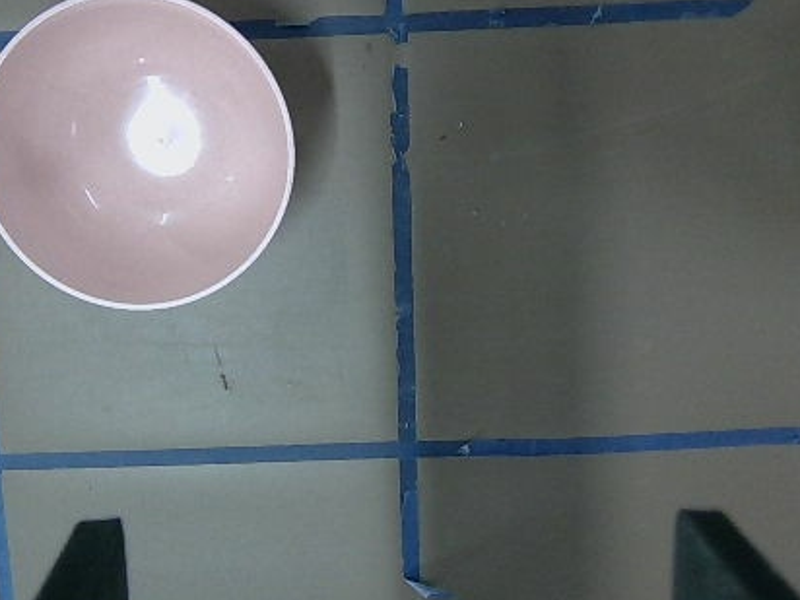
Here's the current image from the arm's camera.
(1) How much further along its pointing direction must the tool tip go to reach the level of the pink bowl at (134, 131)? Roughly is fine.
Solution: The pink bowl at (134, 131) is 33 cm ahead.
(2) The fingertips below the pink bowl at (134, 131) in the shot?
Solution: Yes.
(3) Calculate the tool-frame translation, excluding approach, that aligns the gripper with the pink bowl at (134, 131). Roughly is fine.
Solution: It's 11 cm left and 7 cm up in the gripper's frame.
